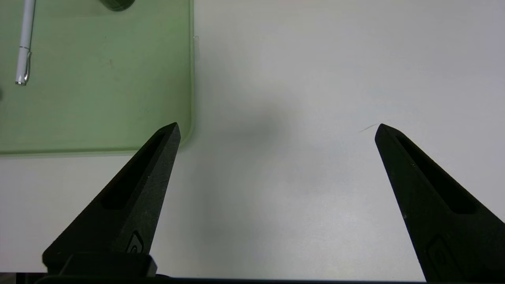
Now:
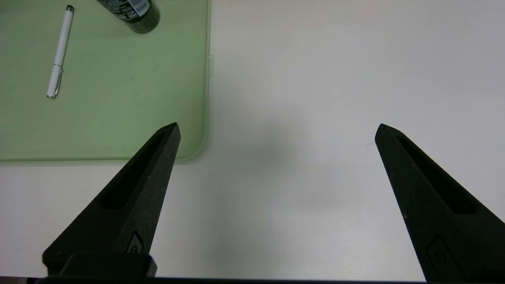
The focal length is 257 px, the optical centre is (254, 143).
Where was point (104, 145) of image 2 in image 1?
[85, 135]
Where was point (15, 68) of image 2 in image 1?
out of view
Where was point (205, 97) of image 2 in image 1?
[190, 82]
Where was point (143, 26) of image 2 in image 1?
[118, 2]
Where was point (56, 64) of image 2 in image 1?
[22, 47]
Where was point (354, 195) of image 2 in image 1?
[346, 181]
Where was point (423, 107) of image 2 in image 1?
[417, 90]
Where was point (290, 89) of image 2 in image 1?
[281, 72]
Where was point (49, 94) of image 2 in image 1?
[18, 80]
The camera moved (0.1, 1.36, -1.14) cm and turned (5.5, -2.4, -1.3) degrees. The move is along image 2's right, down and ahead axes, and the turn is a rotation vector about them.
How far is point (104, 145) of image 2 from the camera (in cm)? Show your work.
Match in image 1: (85, 135)
Lens distortion: small
Without the rotation = (85, 135) rotated by (-5.5, 2.4, 1.3) degrees = (100, 156)
Shift in y = 156 − 145 = 11 px
Pixels from centre = 156 − 143 = 13 px
Depth = (focal length × move down − pixels from centre × move ahead) / shift = (257 × 1.36 − 13 × (-1.14)) / 11 = (349.52 − (-14.82)) / 11 = 364.34 / 11 = 33.1 cm
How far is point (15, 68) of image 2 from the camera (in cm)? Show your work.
Match in image 1: out of view, so can't triangulate
Estimated depth ≈ 36.9 cm
